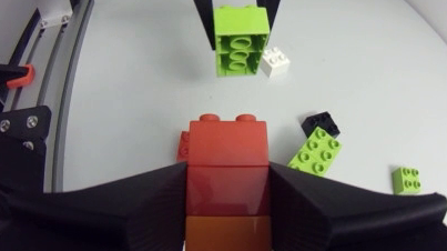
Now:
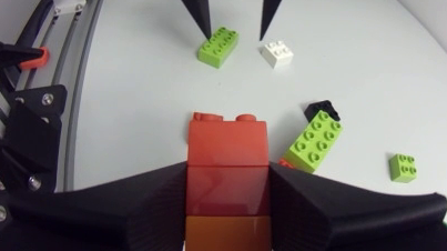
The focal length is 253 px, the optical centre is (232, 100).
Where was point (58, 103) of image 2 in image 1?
[42, 126]
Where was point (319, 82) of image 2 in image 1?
[318, 91]
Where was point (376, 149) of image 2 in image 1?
[378, 161]
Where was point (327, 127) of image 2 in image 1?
[325, 145]
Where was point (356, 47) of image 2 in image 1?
[358, 49]
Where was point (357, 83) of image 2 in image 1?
[359, 90]
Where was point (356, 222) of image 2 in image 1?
on the gripper
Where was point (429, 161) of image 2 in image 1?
[434, 171]
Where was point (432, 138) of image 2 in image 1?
[437, 146]
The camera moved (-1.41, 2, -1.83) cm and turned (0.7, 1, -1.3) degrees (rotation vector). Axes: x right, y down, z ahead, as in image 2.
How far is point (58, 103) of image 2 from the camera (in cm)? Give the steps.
In image 1: (42, 126)
Lens distortion: too large to triangulate
Depth by eye ≈ 20.7 cm
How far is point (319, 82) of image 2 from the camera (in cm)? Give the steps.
In image 1: (318, 91)
Lens distortion: too large to triangulate
Depth by eye ≈ 34.7 cm
